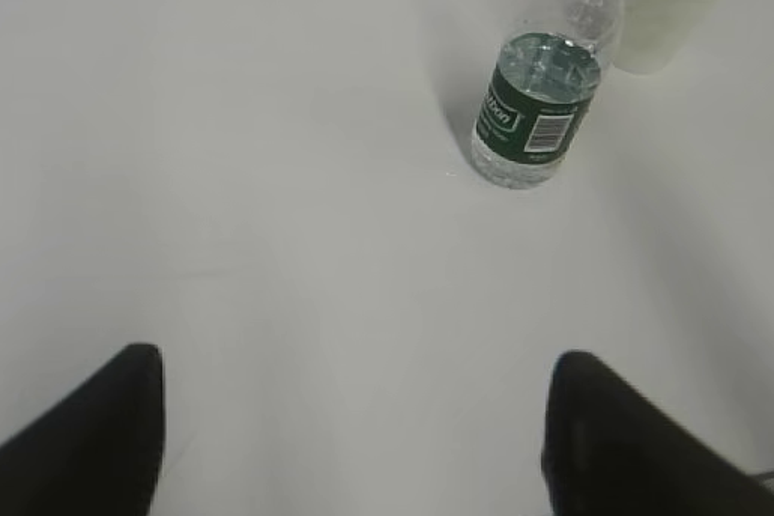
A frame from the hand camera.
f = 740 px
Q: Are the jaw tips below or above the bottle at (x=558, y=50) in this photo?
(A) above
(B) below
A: (B)
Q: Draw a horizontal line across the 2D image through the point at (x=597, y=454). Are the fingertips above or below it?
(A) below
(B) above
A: (B)
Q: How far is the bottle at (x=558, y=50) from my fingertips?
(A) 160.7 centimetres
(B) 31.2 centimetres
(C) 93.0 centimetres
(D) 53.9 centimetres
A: (B)
